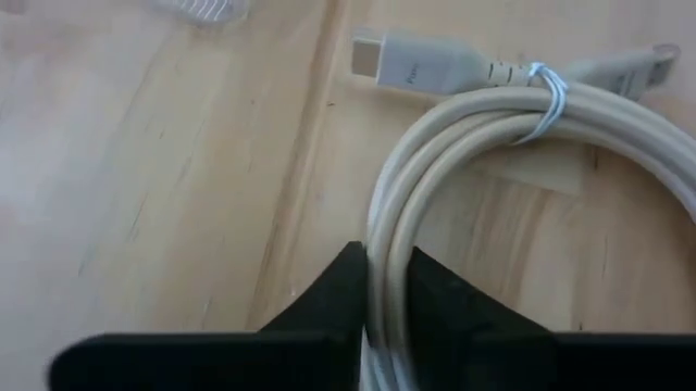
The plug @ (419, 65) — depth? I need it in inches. about 4.1 in
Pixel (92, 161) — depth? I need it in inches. about 4.2 in
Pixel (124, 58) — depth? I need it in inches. about 4.4 in
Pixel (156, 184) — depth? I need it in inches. about 4.2 in
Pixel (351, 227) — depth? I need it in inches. about 4.2 in
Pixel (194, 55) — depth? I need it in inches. about 4.5 in
